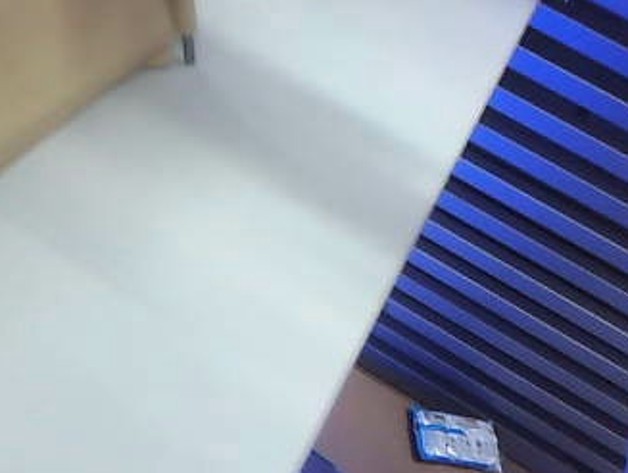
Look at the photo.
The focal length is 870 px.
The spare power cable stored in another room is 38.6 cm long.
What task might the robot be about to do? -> Possibly picking up an item; it's unclear
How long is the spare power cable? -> 38.6 cm
which one is more distant the surface at column 398, row 420 or the surface at column 66, row 468 -> The surface at column 398, row 420
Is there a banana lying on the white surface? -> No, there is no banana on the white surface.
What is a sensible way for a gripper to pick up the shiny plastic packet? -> Grip it gently by its sides
So how far away from us is the surface at column 173, row 45 in this picture? Give it in centimeters. -> About 39 cm
Distance of the surface at column 102, row 412 from the lens? Give it in centimeters. -> About 26 cm
